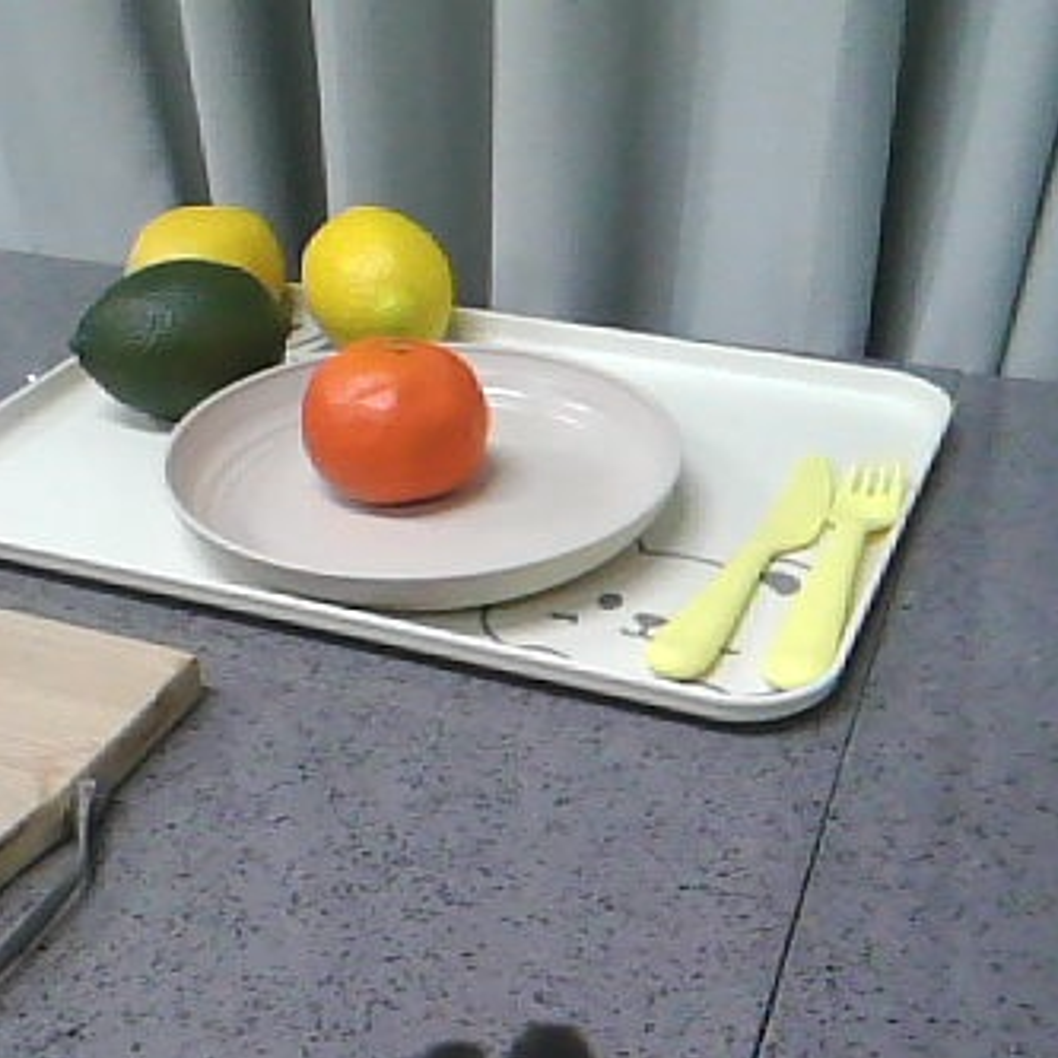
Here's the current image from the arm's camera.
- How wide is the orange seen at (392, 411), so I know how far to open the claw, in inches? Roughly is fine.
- 3 inches.
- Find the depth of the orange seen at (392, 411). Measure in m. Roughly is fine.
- 0.57 metres.
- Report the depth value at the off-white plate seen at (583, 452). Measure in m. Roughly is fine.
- 0.65 metres.
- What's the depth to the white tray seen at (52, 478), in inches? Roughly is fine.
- 25 inches.
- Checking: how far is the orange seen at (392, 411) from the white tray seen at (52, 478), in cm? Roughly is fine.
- 16 centimetres.
